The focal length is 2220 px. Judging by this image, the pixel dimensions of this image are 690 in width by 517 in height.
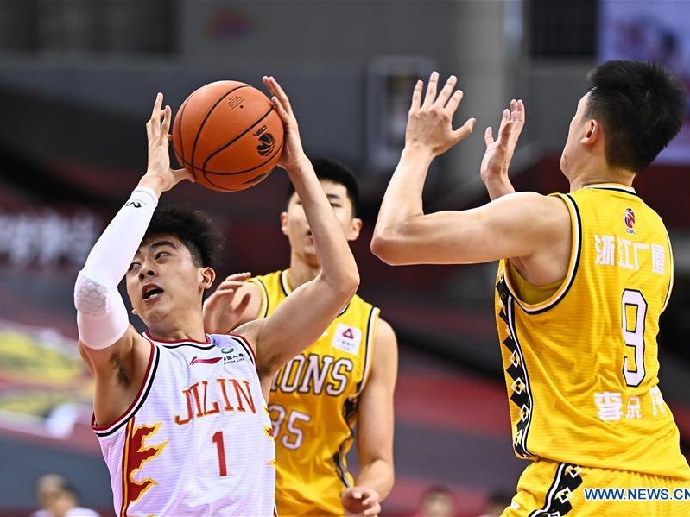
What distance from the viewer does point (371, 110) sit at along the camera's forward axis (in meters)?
30.4

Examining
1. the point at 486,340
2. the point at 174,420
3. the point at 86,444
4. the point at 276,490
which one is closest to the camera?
the point at 174,420

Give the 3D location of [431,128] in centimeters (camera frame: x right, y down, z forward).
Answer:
(29, -43, 737)

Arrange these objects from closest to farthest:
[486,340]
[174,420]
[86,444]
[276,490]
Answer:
[174,420]
[276,490]
[86,444]
[486,340]

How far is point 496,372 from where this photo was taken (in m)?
27.7

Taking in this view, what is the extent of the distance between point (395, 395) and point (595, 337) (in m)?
19.8

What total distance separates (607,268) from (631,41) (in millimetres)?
20830

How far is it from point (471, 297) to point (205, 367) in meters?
23.6

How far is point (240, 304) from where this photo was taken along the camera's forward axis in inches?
350

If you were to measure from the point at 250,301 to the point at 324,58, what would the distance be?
21.4 meters

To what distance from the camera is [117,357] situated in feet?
22.6

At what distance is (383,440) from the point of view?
33.1 ft

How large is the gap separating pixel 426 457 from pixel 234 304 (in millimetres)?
15805

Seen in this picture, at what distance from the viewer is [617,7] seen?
90.4ft

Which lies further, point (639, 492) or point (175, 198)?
point (175, 198)

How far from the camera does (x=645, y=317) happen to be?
7268mm

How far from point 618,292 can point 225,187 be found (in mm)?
1511

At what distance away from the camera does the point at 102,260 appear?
257 inches

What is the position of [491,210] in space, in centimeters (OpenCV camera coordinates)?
(46, -15, 701)

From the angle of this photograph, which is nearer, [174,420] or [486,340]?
[174,420]

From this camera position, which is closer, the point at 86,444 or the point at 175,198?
the point at 86,444

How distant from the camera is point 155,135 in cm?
715

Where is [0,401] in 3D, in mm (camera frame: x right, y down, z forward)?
(-3710, 1543, 23852)
